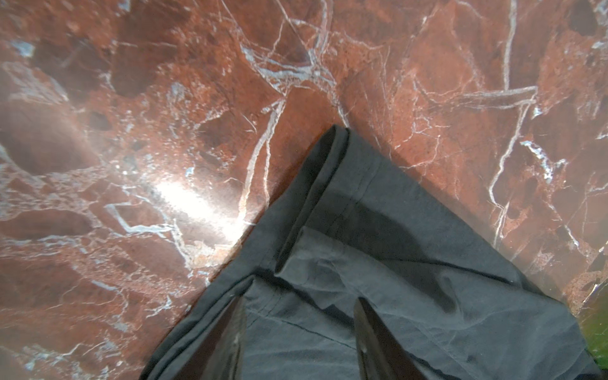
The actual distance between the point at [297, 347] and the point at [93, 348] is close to 14.2cm.
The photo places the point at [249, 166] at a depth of 12.1cm.
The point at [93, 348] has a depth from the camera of 14.5cm.
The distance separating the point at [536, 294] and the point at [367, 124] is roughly 24.7cm.
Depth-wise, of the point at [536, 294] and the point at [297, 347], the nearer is the point at [297, 347].
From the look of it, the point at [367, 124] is 12.6cm from the camera.
